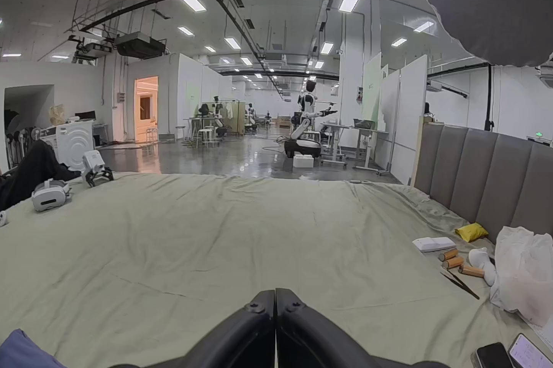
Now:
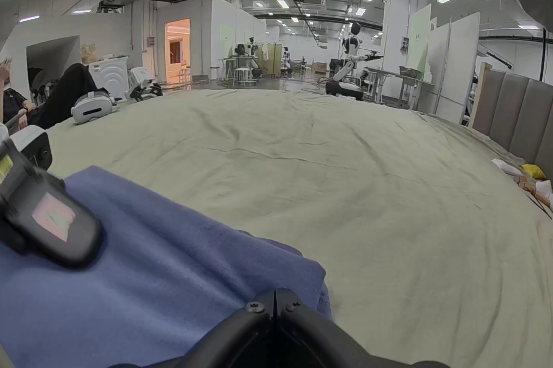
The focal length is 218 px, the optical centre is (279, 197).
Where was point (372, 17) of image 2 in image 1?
[331, 68]
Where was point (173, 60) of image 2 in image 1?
[143, 116]
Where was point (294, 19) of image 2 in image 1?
[257, 75]
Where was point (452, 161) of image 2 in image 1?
[351, 263]
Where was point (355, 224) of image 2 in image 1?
hidden
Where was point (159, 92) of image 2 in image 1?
[110, 175]
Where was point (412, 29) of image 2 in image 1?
[366, 79]
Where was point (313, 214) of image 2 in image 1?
[169, 353]
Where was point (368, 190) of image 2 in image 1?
hidden
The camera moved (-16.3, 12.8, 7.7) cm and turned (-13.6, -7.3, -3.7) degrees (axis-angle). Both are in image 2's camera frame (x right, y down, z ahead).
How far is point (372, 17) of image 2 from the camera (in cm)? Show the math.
Same point in image 1: (331, 68)
Lens distortion: too large to triangulate
Estimated depth ≈ 474.6 cm
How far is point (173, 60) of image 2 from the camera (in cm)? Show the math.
Same point in image 1: (143, 116)
Lens distortion: too large to triangulate
Estimated depth ≈ 571.2 cm
